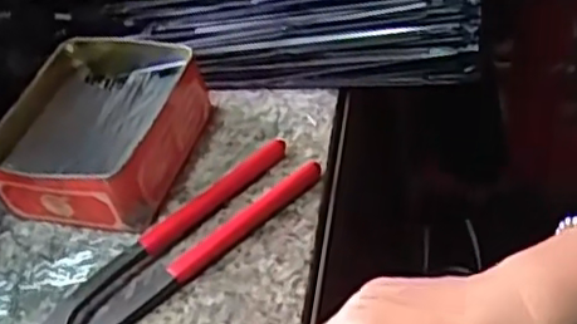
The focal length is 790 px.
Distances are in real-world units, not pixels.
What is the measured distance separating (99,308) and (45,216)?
0.256ft

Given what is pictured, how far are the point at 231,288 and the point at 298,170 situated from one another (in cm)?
8.2

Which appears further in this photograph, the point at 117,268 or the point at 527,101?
the point at 527,101

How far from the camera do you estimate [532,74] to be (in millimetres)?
1340

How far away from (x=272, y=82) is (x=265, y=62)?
0.77 inches

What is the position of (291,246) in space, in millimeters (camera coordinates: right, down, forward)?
(2, 47, 439)

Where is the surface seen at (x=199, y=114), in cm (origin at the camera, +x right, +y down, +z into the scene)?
(-5.7, -3.0, 51.9)

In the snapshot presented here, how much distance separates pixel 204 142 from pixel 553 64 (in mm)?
937

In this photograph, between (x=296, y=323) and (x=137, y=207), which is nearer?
(x=296, y=323)

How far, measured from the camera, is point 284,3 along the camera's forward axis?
0.574 metres

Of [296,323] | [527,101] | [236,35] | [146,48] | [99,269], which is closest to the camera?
[296,323]

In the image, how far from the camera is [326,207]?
460 millimetres

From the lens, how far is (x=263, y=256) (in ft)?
1.442

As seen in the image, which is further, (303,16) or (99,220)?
(303,16)

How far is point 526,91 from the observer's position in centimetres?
142.3

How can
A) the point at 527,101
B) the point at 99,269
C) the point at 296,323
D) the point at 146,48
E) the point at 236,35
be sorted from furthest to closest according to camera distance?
the point at 527,101 > the point at 236,35 > the point at 146,48 > the point at 99,269 > the point at 296,323

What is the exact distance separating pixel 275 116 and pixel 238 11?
0.108 meters

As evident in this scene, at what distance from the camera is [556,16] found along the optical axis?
3.673 feet

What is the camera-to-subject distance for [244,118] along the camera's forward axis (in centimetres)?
52.3

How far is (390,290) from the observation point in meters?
0.349

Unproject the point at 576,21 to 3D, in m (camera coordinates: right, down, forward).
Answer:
(0.432, -0.211, 1.155)

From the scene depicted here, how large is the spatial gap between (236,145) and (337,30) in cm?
11.0

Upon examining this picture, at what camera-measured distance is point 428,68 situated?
1.631 feet
